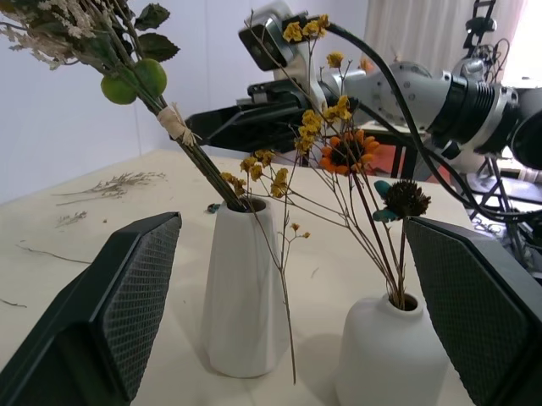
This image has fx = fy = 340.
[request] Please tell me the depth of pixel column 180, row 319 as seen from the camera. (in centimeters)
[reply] 33.7 centimeters
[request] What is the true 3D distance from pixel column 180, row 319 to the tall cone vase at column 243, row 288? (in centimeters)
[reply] 12.4 centimeters
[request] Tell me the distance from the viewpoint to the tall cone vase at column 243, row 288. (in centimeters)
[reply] 25.0 centimeters
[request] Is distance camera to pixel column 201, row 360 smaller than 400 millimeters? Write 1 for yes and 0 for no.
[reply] 1
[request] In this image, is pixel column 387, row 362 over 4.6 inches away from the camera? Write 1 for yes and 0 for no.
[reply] 1
